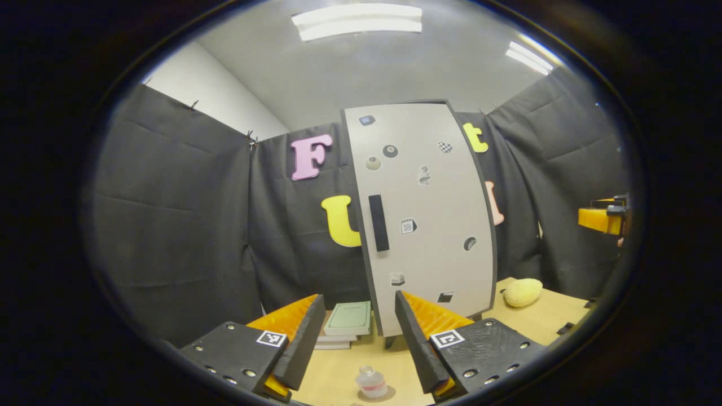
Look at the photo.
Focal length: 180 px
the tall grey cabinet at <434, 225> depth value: 45.3 centimeters
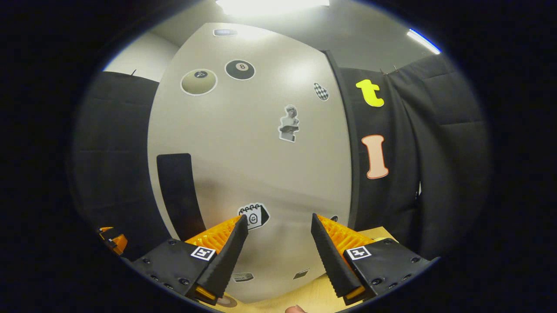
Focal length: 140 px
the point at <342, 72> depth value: 77.4 centimeters
